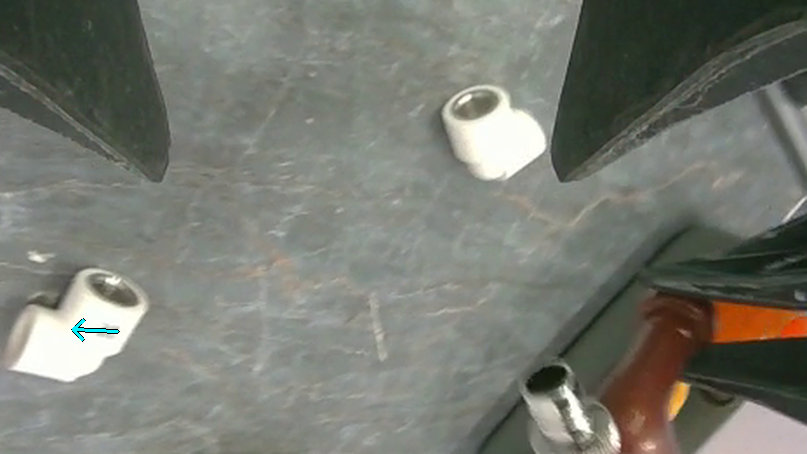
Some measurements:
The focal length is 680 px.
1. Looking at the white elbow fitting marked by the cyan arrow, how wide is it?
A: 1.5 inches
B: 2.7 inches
A: 1.5 inches
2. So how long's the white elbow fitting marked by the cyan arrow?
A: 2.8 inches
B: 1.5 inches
A: 2.8 inches
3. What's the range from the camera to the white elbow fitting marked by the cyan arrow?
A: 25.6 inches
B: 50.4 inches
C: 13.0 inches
C: 13.0 inches
